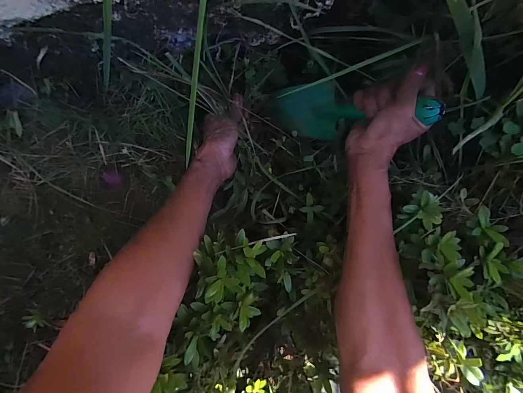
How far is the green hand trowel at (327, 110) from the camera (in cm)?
36.7
